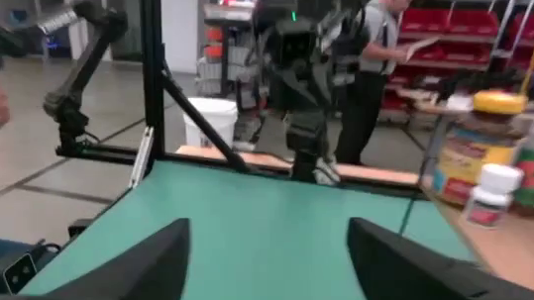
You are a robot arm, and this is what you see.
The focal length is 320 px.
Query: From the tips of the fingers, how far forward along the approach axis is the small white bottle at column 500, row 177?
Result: About 8.6 in
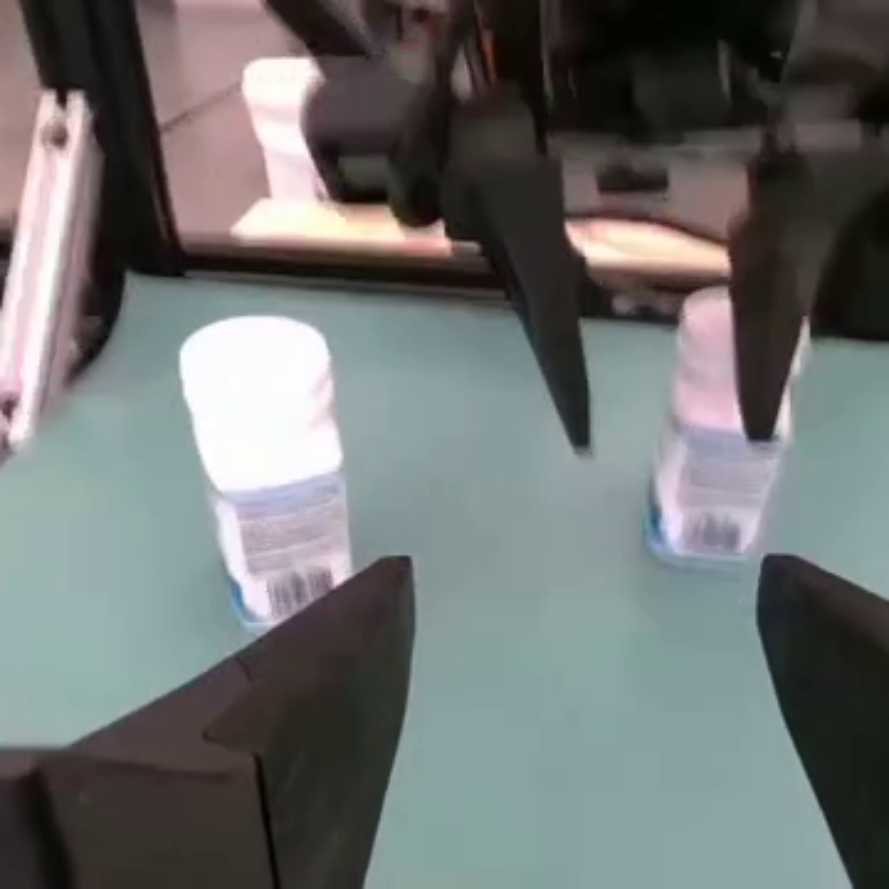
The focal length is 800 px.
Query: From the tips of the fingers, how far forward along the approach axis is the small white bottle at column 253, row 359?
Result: About 4.4 in
